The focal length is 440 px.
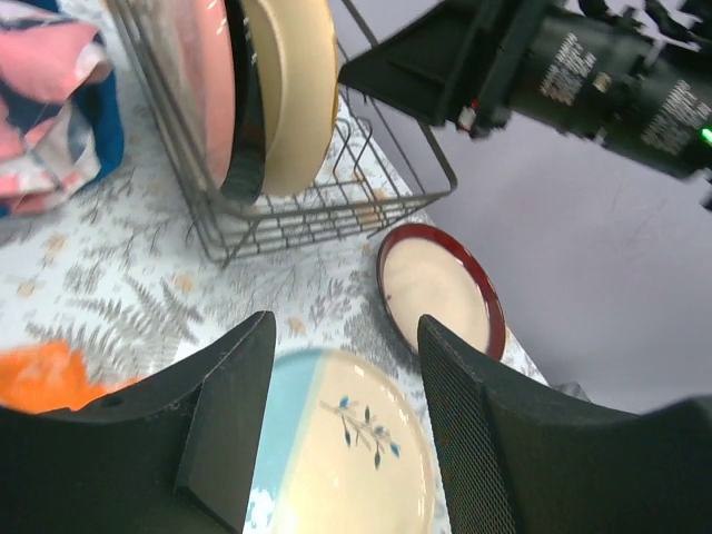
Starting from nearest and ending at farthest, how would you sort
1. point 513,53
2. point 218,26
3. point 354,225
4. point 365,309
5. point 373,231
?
point 513,53 → point 218,26 → point 365,309 → point 354,225 → point 373,231

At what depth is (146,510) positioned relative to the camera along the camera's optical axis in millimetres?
64

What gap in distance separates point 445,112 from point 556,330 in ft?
1.539

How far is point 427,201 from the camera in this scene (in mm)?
424

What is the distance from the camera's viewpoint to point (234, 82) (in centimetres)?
26.9

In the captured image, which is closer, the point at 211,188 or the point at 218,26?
the point at 218,26

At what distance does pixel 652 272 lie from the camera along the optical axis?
0.506 m

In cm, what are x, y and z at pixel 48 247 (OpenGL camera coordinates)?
(-22.1, 1.7, -31.8)

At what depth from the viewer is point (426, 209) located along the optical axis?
0.654m

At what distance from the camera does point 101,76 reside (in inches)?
13.06

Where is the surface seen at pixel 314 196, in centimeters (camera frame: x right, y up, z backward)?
(-3.8, 8.6, -50.4)

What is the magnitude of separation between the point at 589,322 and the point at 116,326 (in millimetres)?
553

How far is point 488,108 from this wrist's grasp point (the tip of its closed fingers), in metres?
0.153

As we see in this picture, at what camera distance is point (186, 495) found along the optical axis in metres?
0.074

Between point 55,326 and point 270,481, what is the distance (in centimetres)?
19.0

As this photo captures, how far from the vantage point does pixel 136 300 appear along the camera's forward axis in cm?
33.7

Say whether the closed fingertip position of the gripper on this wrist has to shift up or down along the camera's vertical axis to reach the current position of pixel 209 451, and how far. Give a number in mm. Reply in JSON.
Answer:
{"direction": "down", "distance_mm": 17}

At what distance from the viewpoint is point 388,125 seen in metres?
0.643

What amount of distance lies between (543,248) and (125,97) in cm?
51.7

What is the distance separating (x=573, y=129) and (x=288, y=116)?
0.612ft

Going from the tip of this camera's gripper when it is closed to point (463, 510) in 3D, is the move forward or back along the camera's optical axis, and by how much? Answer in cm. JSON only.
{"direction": "back", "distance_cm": 6.1}

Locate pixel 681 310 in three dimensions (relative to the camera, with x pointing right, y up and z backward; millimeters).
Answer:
(391, -47, -504)

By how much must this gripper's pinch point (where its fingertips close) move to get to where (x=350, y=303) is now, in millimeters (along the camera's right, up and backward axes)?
(5, -16, -310)

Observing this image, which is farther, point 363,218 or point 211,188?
point 363,218

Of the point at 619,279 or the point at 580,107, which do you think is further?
the point at 619,279

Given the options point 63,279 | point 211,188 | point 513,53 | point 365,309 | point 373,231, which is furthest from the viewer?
point 373,231

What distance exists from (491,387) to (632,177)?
51.5 centimetres
